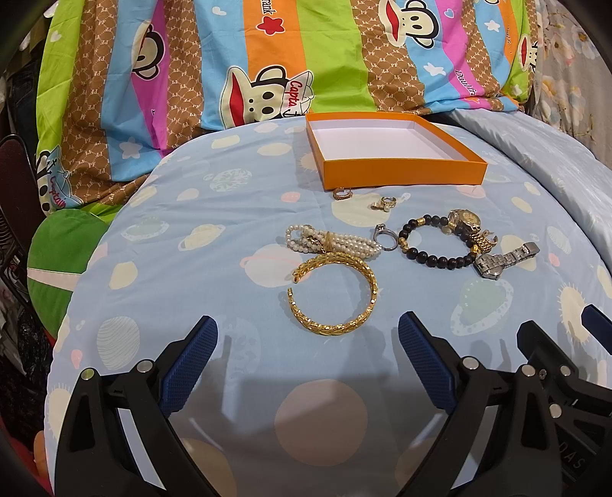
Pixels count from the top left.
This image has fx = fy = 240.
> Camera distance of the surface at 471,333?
115 millimeters
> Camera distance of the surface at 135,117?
391 millimeters
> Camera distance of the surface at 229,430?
92 millimeters
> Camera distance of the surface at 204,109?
436 millimeters
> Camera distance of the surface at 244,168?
280 millimeters
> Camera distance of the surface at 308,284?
155 millimeters
